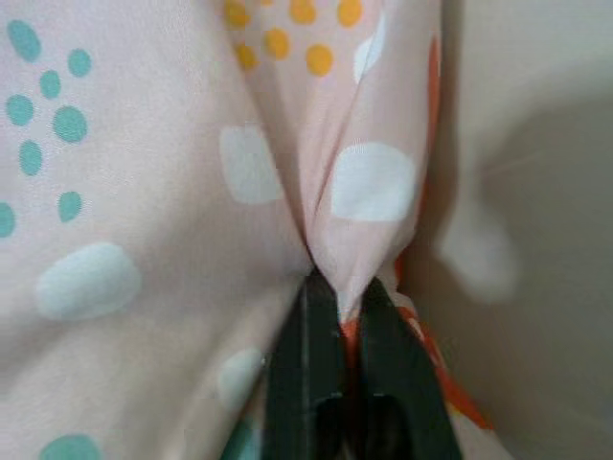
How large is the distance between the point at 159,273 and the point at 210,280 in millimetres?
10

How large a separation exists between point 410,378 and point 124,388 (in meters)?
0.056

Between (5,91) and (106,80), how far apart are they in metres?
0.030

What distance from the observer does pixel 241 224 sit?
8.3 cm

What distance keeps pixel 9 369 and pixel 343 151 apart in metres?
0.080

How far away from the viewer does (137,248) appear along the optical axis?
7.7cm

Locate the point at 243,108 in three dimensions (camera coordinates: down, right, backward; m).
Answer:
(-0.025, -0.014, -0.084)

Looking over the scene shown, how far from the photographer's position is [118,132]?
3.28 inches

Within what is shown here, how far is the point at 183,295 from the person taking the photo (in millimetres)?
82

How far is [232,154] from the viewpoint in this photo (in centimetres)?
8.2

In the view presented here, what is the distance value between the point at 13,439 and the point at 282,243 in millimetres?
64

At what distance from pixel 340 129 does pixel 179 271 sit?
0.150 feet

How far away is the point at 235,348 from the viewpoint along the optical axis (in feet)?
0.270

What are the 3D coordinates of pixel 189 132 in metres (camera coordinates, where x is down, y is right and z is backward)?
(-0.019, -0.024, -0.079)

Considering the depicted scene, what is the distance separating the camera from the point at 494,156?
0.290 feet

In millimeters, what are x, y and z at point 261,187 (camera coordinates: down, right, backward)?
(-8, -10, -84)

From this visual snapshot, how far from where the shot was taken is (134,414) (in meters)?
0.076

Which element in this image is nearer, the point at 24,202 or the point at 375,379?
the point at 375,379

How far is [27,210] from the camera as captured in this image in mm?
88
